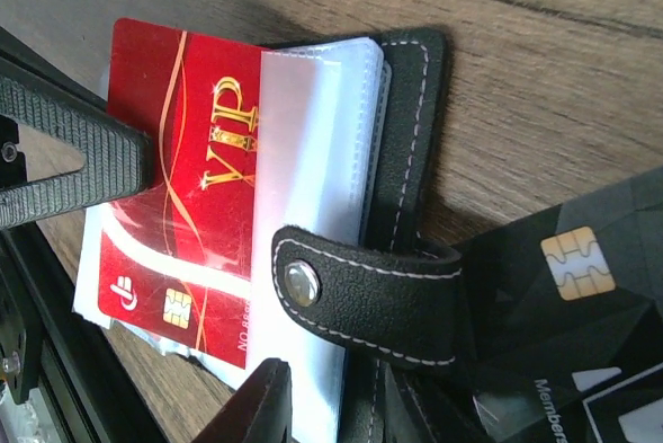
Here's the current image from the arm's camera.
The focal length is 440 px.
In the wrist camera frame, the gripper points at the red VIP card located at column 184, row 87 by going up.
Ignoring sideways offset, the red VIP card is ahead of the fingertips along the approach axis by 4.1 cm.
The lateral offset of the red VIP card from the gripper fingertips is 3.9 cm left.
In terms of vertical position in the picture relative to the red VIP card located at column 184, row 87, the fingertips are further down.
